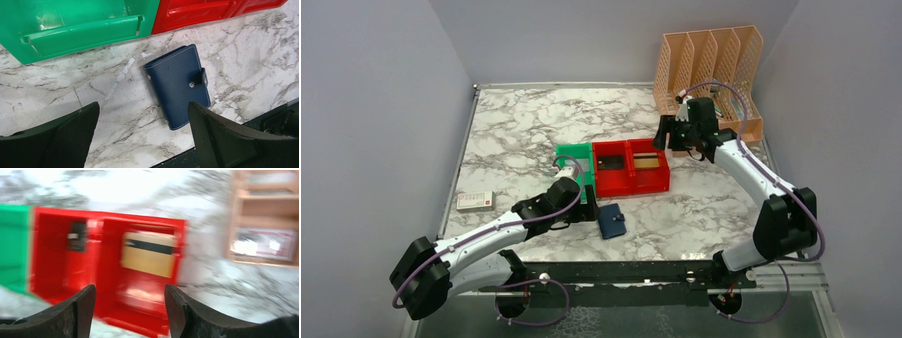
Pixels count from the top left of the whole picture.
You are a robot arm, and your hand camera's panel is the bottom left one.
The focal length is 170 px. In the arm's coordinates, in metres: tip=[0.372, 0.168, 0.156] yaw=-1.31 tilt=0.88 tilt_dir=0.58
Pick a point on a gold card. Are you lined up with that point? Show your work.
Gold card: at (149, 254)
Where the gripper would land if it went straight down: (162, 273)
Offset right in the picture: about -0.020 m
Offset up in the picture: about 0.030 m
Picture right, in the arm's axes = (cos(yaw), sin(yaw)) = (cos(-1.31), sin(-1.31)) = (0.258, -0.966)
Picture up, in the arm's axes = (-sin(yaw), cos(yaw)) = (0.966, 0.258)
Move = offset right * picture right + offset up * picture up = -0.020 * (0.258, -0.966) + 0.030 * (0.966, 0.258) = (0.024, 0.027) m
Goal = tip + move = (0.372, 0.168) + (0.024, 0.027) = (0.396, 0.195) m
Length of the move = sqrt(0.024^2 + 0.027^2) = 0.036 m
Lined up (within 0.02 m)? 0.036 >= 0.02, so no
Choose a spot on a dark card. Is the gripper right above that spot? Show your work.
Dark card: at (75, 236)
Where the gripper would land if it went straight down: (162, 273)
Offset right in the picture: about -0.175 m
Offset up in the picture: about 0.066 m
Picture right, in the arm's axes = (cos(yaw), sin(yaw)) = (cos(-1.31), sin(-1.31)) = (0.258, -0.966)
Picture up, in the arm's axes = (-sin(yaw), cos(yaw)) = (0.966, 0.258)
Move = offset right * picture right + offset up * picture up = -0.175 * (0.258, -0.966) + 0.066 * (0.966, 0.258) = (0.019, 0.186) m
Goal = tip + move = (0.372, 0.168) + (0.019, 0.186) = (0.391, 0.354) m
Length of the move = sqrt(0.019^2 + 0.186^2) = 0.187 m
Lined up (within 0.02 m)? 0.187 >= 0.02, so no
